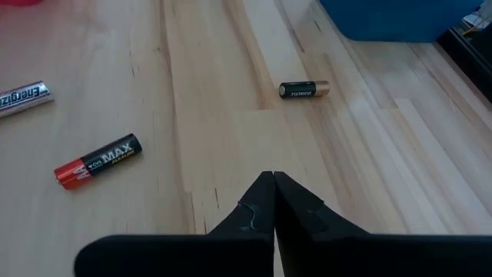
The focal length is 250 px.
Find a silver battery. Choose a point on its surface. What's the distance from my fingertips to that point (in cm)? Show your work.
Where the fingertips would meet: at (272, 182), depth ≈ 10.9 cm
Silver battery: at (29, 95), depth ≈ 16.6 cm
Ahead = object depth - fingertip depth = 16.6 - 10.9 = 5.7 cm
Right of the fingertips ≈ -15.8 cm
Down from the fingertips ≈ -4.8 cm
Total distance = √(ahead² + right² + down²) = √(5.7² + (-15.8)² + (-4.8)²) = 17.5 cm
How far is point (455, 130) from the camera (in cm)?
26.9
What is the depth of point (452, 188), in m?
0.22
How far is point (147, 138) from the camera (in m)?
0.18
